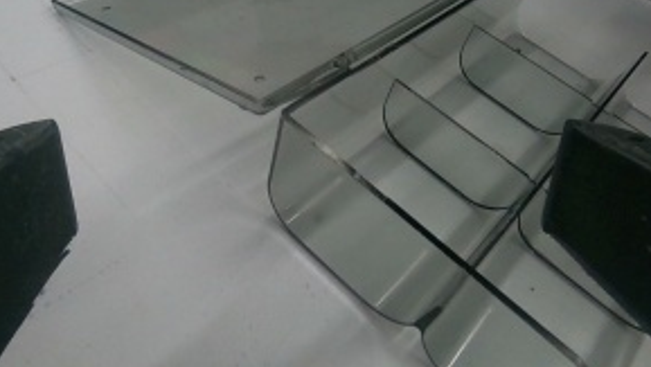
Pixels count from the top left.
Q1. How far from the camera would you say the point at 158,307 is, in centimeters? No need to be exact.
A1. 13 centimeters

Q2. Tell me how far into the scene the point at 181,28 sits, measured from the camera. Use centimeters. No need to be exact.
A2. 20 centimeters

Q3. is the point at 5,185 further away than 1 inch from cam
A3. yes

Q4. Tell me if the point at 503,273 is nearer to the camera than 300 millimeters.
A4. yes

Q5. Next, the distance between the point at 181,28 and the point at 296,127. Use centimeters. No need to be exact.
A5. 11 centimeters

